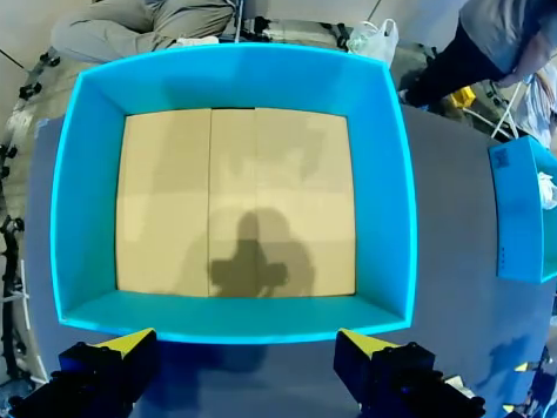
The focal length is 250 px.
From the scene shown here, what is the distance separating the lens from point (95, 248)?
10.02 inches

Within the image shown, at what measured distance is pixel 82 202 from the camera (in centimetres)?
23.0

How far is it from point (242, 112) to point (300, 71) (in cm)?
11.9

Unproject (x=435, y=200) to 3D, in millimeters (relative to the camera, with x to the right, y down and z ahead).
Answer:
(288, -25, 390)

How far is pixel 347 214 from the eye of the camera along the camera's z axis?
0.358 m

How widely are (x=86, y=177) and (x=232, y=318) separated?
244mm

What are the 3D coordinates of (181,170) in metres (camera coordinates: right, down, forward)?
(-0.136, -0.057, 0.333)

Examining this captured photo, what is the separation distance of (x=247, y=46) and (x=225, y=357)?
0.408 meters

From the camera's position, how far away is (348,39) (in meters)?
1.259

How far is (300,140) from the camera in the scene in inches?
14.21

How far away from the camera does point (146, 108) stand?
32.5cm

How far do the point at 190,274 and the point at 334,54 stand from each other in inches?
13.10

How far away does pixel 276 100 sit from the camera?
339 millimetres

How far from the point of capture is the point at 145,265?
310mm

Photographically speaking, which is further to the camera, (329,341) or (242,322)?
(329,341)

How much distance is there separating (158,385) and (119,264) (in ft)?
0.689

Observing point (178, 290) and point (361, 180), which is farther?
point (361, 180)

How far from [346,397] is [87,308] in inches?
16.54

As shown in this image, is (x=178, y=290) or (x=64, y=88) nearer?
(x=178, y=290)

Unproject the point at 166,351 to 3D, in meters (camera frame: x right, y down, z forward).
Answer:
(-0.166, 0.213, 0.301)

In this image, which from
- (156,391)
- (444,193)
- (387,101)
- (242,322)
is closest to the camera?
(242,322)

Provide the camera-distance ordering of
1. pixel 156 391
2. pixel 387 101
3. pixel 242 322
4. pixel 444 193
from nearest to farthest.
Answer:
pixel 242 322 → pixel 387 101 → pixel 156 391 → pixel 444 193

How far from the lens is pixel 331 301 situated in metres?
0.310
